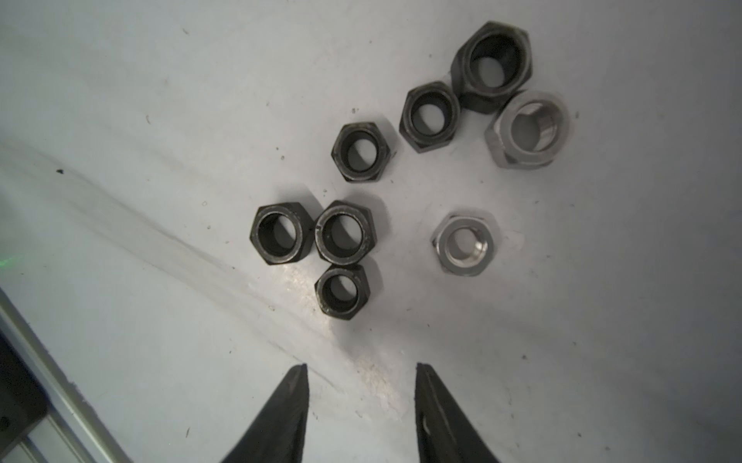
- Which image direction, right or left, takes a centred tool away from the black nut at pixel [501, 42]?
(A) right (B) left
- (B)
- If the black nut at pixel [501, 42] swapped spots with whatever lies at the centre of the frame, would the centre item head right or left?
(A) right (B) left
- (A)
